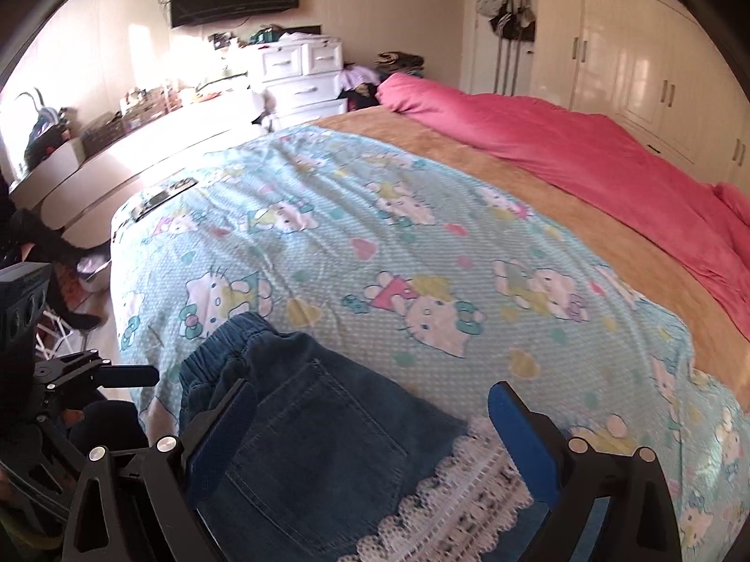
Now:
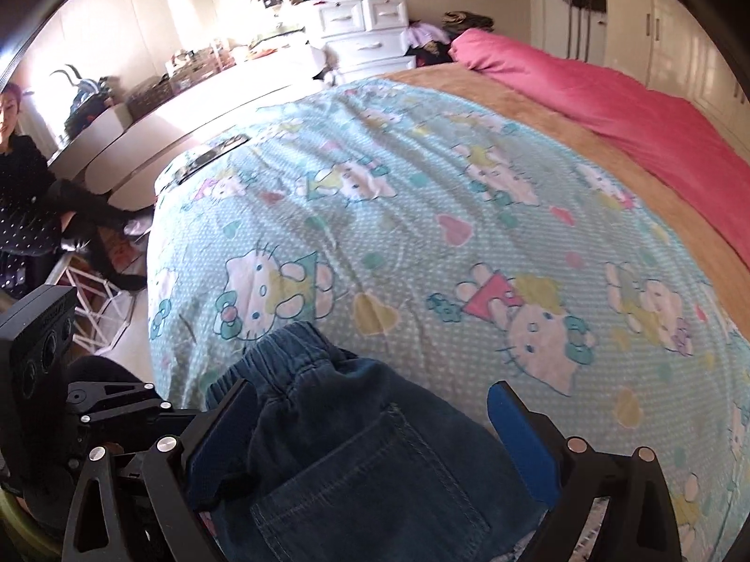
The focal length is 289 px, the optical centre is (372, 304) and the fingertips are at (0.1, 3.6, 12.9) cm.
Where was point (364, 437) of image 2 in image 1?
[296, 379]
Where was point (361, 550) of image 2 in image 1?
[306, 480]
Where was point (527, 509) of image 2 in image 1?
[437, 437]
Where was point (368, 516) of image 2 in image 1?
[306, 445]
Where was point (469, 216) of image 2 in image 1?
[376, 237]
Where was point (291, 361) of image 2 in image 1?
[244, 332]
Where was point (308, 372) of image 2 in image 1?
[256, 337]
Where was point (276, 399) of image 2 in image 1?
[234, 358]
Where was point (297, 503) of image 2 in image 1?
[251, 435]
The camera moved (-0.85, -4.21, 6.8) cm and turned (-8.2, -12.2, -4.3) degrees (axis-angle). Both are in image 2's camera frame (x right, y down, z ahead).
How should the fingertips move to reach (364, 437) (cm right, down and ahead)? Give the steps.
In image 1: (296, 379)
Lens distortion: small
With the camera's turn undone = (296, 379) rotated by (8.2, 12.2, 4.3) degrees = (357, 331)
Disparity in y = 331 - 437 = -106 px
Pixels from centre = 331 - 304 = 27 px
Depth = (focal length × move down - pixels from centre × move ahead) / disparity = (289 × (-4.21) - 27 × 6.8) / (-106) = (-1216.69 - 183.6) / (-106) = -1400.29 / (-106) = 13.2 cm
Right of the camera ≈ -0.4 cm
Down from the camera ≈ 6.6 cm
Offset = (right, down, depth) - fingertips = (-0.4, 6.6, 13.2) - (0.1, 3.6, 12.9) = (-0.5, 3.0, 0.3) cm
Between the fingers? no
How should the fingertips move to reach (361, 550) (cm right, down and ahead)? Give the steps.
In image 1: (306, 480)
Lens distortion: too large to triangulate
Estimated depth ≈ 11.3 cm
Right of the camera ≈ -0.6 cm
Down from the camera ≈ 13.3 cm
Offset = (right, down, depth) - fingertips = (-0.6, 13.3, 11.3) - (0.1, 3.6, 12.9) = (-0.7, 9.7, -1.6) cm
Between the fingers? no
